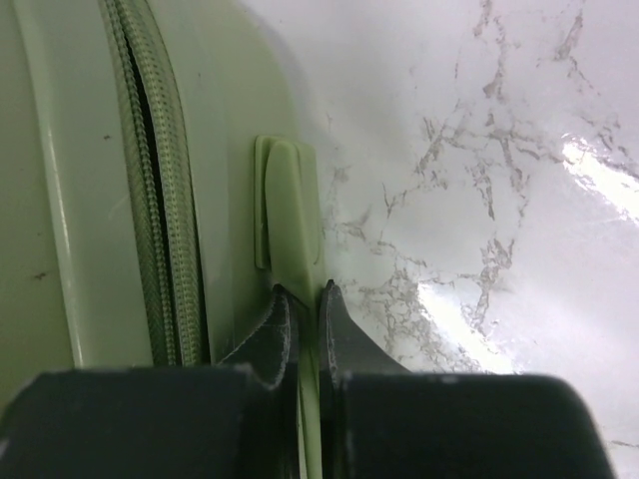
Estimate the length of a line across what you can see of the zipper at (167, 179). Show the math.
Real span ≈ 1.6 cm
Endpoints: (129, 185), (191, 176)
Span in the image = √((191 - 129)² + (185 - 176)²) = 63 px
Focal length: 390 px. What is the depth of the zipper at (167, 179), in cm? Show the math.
Distance from the camera = focal length · real span / span in the image = 390 · 1.6 / 63 = 9.9 cm
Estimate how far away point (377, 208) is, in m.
0.194
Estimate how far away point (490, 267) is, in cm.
17.6
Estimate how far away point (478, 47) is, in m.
0.161
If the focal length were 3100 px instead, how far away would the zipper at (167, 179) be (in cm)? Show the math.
Distance from the camera = focal length · real span / span in the image = 3100 · 1.6 / 63 = 78.7 cm
